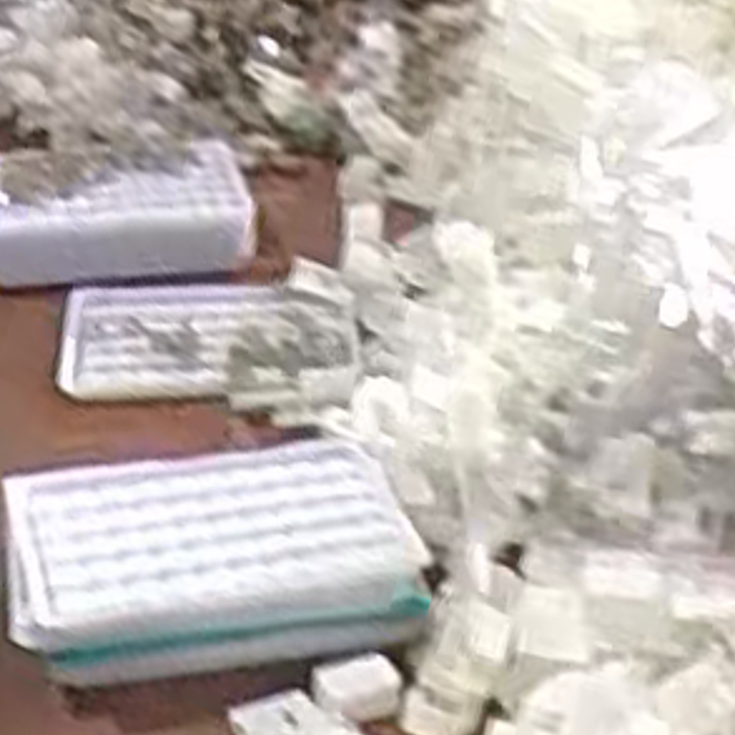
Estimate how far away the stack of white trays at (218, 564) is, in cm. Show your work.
Edges: (5, 604), (430, 551)
True size ≈ 14.9 cm
Apparent size = √((430 - 5)² + (604 - 551)²) = 428 px
Focal length ≈ 1640 px
Depth = focal length × true size / apparent size = 1640 × 14.9 / 428 = 57.1 cm
